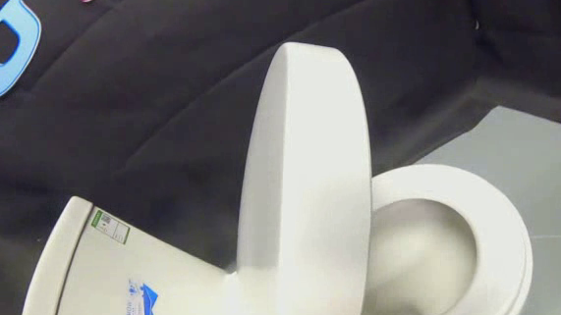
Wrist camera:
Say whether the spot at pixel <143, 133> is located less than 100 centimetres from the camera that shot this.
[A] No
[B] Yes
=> B
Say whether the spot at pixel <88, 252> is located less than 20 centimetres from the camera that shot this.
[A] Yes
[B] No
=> B
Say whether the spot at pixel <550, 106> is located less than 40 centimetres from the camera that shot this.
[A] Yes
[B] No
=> B
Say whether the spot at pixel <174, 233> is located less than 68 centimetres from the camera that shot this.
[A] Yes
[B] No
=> B
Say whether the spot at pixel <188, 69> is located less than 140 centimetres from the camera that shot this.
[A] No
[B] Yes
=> B
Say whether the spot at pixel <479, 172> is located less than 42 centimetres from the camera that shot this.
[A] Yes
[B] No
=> B
